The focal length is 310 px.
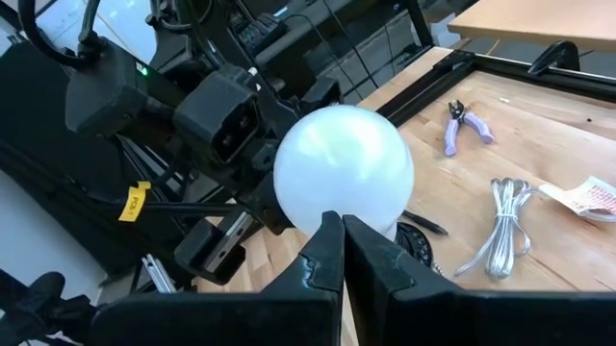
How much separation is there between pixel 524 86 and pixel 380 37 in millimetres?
1426

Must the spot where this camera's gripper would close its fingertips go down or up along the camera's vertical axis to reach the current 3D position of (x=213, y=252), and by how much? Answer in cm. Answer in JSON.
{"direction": "down", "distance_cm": 3.5}

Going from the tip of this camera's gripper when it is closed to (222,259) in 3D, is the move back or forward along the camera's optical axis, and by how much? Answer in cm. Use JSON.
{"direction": "forward", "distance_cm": 11.1}

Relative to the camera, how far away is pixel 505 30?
61.4 cm

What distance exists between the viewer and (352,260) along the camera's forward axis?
0.086m

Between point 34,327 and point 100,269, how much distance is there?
169.0 cm

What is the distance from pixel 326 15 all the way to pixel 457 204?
515 mm

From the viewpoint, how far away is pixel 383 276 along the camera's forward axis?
65 mm

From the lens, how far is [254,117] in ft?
0.685

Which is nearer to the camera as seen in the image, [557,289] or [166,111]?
[166,111]

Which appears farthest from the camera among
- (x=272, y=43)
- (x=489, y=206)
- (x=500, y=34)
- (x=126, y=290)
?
(x=126, y=290)

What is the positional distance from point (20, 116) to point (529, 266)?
6.435 feet

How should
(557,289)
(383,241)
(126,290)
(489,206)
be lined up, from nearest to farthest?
(383,241), (557,289), (489,206), (126,290)

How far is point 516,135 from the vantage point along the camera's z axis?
0.418m

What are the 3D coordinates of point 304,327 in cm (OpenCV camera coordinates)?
(-0.1, 1.7, 3.5)

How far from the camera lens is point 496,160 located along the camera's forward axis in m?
0.411

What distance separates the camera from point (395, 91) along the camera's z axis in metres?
0.637

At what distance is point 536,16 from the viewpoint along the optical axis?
589 mm

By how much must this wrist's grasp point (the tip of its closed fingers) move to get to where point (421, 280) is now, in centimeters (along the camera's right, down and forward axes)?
(1.1, 0.3, -4.7)

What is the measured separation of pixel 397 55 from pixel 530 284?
164.5cm

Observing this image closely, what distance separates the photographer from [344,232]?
0.296 feet

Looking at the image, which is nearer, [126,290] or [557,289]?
[557,289]

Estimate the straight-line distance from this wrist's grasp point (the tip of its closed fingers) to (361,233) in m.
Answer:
0.021

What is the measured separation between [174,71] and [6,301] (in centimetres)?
56.9

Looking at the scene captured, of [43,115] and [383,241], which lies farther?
[43,115]

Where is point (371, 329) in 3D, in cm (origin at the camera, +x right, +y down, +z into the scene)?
(1.4, 3.6, 7.2)

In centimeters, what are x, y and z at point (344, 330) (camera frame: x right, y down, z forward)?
(3.7, 18.4, 36.8)
